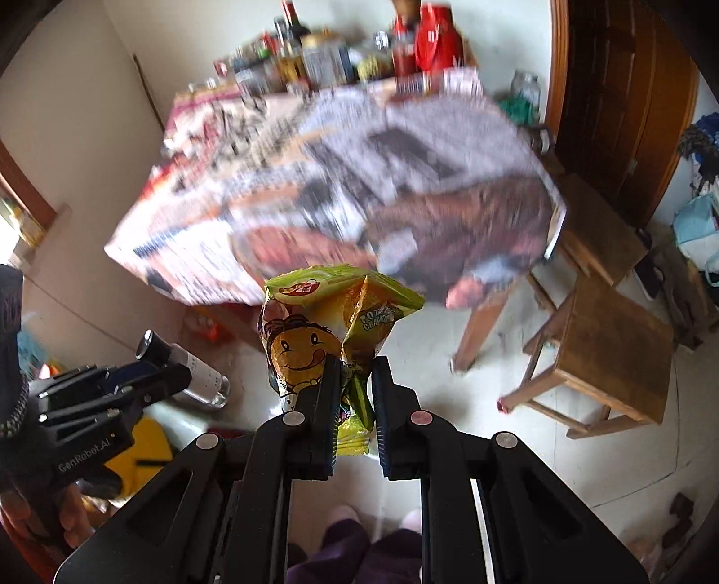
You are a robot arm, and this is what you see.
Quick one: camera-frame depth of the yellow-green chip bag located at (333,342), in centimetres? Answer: Estimated at 12.3 centimetres.
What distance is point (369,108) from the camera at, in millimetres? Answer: Approximately 411 millimetres.
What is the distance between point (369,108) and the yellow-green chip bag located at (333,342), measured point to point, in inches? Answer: It comes to 18.2 inches.
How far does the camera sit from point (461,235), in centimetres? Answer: I'd say 27.0 centimetres.
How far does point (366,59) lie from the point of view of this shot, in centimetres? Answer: That's 50.3 centimetres.
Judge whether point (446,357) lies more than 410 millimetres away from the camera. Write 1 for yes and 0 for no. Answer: 1
